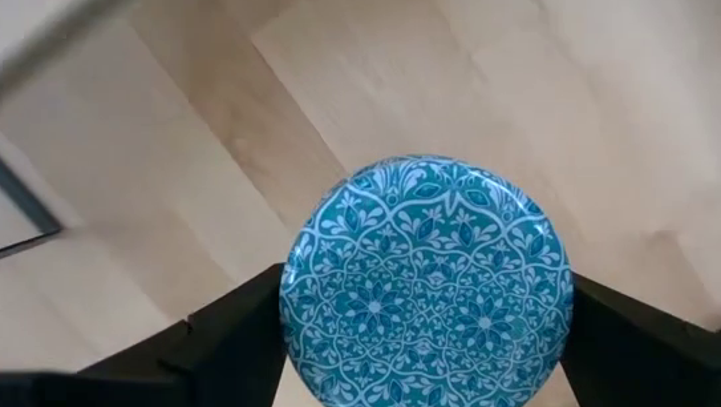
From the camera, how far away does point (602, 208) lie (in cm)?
25.1

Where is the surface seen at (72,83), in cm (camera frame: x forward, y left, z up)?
(24.4, 15.7, 6.6)

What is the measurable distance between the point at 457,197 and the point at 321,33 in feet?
0.61

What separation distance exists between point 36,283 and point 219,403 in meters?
0.26

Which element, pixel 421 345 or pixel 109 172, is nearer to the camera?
pixel 421 345

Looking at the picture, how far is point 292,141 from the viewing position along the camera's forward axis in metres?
0.25

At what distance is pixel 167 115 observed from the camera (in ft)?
0.81

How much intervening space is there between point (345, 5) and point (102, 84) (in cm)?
14.0

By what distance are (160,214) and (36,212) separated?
70 millimetres

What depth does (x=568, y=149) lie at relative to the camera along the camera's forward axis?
24.6 centimetres

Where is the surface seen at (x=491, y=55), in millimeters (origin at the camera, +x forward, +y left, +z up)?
(239, -74, 83)

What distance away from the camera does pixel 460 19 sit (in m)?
0.24

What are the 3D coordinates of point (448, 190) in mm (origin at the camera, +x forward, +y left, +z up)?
(81, -17, 2)

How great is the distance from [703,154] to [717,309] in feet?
0.33

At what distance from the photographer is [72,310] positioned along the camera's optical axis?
0.26m

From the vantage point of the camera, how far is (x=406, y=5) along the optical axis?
0.24 m

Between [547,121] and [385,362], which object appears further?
[547,121]

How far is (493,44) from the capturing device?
0.781 ft

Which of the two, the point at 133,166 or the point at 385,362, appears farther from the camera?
the point at 133,166

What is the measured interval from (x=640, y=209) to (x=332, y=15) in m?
0.21

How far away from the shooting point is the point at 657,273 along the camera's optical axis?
25.7 cm
